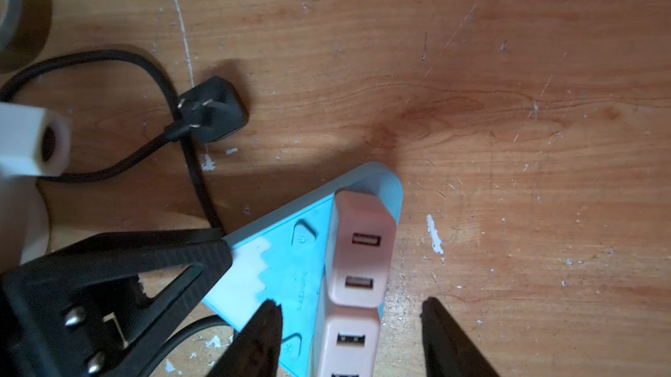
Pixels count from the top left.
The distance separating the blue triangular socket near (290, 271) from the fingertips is 7.4 cm.
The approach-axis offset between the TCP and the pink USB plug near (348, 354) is 0.9 cm.
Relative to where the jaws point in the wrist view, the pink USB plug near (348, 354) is 3.8 cm down.
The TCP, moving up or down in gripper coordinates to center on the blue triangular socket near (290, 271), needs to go 3.8 cm down.
